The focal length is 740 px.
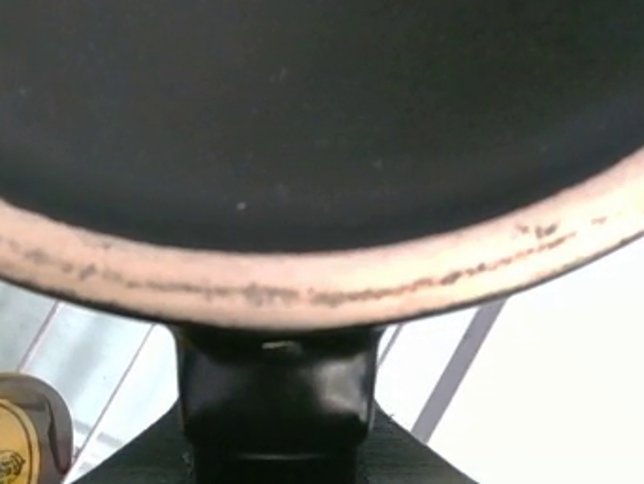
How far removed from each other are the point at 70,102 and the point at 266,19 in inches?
0.75

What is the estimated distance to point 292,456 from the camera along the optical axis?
7.6cm

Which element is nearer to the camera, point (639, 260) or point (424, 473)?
point (424, 473)

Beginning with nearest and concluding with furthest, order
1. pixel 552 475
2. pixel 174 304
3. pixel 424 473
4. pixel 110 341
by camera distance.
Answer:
pixel 174 304 → pixel 424 473 → pixel 110 341 → pixel 552 475

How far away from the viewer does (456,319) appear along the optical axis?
300 millimetres

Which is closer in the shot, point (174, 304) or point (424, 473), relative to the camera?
point (174, 304)

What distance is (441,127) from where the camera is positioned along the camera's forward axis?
6.4 centimetres

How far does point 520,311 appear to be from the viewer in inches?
12.16

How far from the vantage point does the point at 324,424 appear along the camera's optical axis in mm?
75

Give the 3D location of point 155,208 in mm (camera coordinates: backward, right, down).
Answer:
(-61, -14, -3)

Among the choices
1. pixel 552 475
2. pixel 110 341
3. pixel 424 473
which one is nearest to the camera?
pixel 424 473

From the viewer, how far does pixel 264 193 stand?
0.204 ft

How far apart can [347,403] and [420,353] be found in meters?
0.226

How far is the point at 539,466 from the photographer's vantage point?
318 millimetres

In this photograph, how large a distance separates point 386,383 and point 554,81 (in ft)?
0.783

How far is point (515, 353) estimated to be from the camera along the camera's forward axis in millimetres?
310

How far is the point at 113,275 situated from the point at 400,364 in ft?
0.805

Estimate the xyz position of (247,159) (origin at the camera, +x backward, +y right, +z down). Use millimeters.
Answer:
(-64, -6, -7)

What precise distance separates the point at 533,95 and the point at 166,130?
32mm

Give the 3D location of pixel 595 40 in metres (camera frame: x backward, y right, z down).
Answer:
(-0.065, 0.023, -0.017)

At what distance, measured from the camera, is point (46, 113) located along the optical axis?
0.210ft

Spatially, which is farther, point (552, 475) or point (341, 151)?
point (552, 475)

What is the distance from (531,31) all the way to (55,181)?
43 mm
